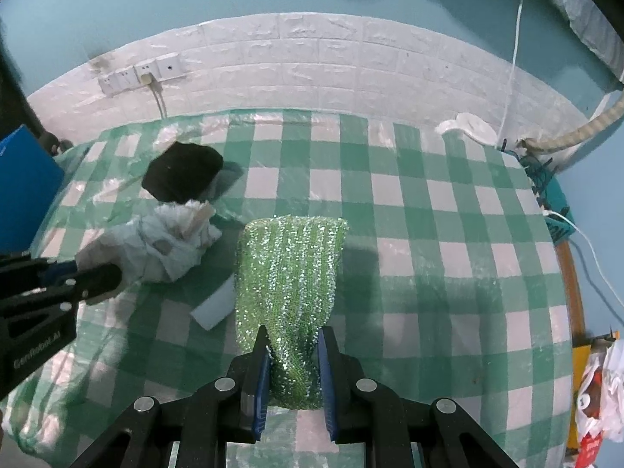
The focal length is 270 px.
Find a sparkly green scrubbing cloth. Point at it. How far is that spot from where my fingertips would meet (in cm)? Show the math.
Where the fingertips would meet: at (297, 341), depth ≈ 12.9 cm
Sparkly green scrubbing cloth: at (288, 258), depth ≈ 13.3 cm
Ahead = object depth - fingertip depth = 13.3 - 12.9 = 0.4 cm
Right of the fingertips ≈ -0.5 cm
Down from the fingertips ≈ -4.1 cm
Total distance = √(ahead² + right² + down²) = √(0.4² + (-0.5)² + (-4.1)²) = 4.1 cm
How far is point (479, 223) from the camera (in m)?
0.219
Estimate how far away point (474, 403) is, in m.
0.158
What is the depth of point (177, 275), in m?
0.193
